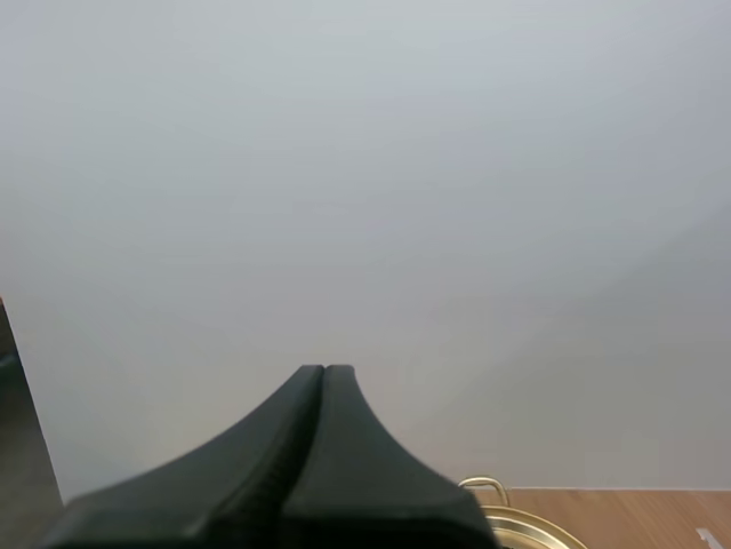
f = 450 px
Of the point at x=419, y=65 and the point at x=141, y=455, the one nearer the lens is the point at x=419, y=65.
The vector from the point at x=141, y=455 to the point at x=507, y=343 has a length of 0.489 m.
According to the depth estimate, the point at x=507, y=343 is 0.502 m from the camera.
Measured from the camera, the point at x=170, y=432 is 0.564 m away.
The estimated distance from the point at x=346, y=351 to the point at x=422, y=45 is 0.334 m.
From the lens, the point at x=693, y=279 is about 0.470 m away.
